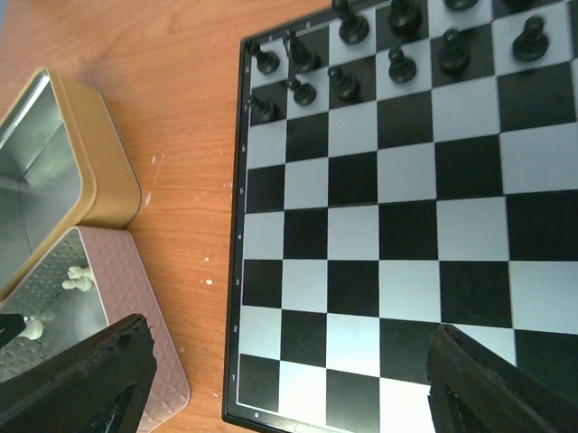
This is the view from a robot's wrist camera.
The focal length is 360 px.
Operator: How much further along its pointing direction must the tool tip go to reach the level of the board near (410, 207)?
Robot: Looks like 11cm.
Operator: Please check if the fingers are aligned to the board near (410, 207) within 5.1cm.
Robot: Nope
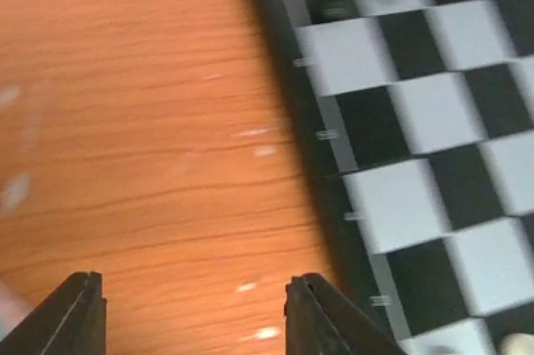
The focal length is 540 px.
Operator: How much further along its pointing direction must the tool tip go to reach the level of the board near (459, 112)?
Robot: Looks like 14cm.
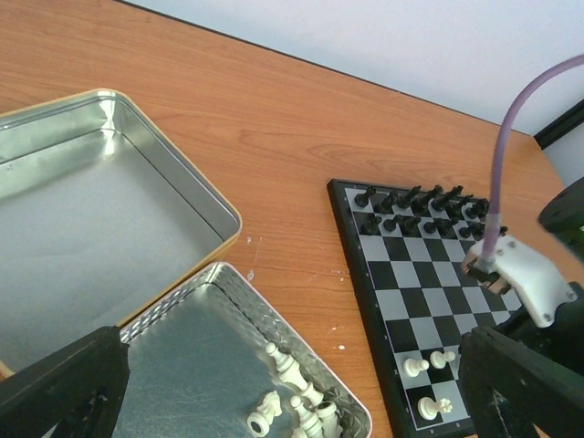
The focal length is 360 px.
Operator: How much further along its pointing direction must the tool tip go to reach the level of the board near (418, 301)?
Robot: Looks like 24cm.
